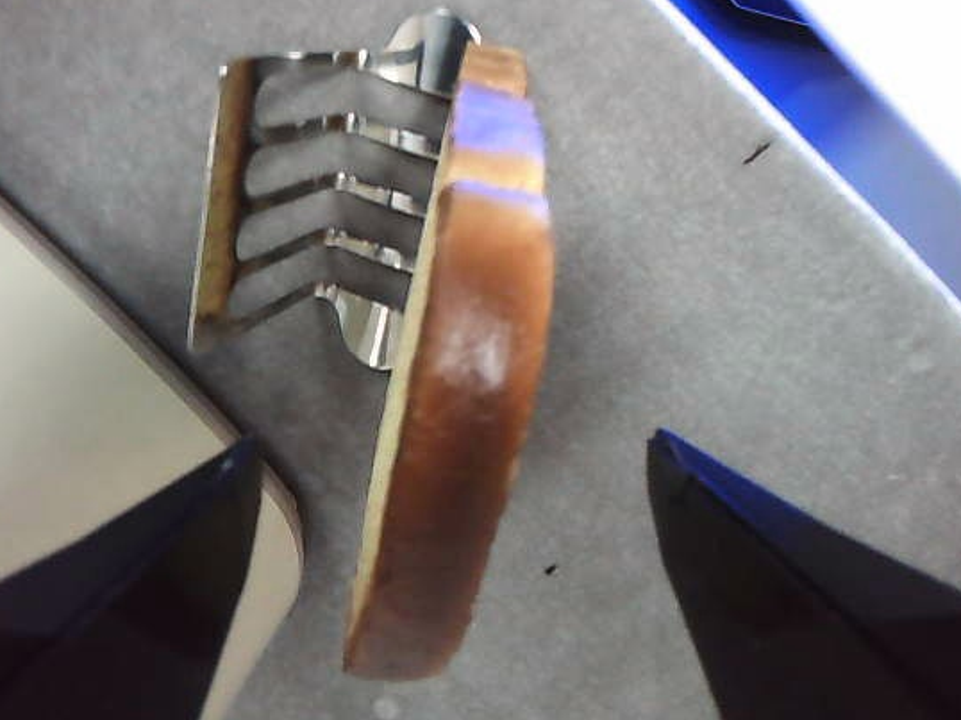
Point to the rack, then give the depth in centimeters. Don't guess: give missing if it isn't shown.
[220, 206], 21.5cm

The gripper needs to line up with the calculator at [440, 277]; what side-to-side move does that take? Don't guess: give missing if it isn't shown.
missing

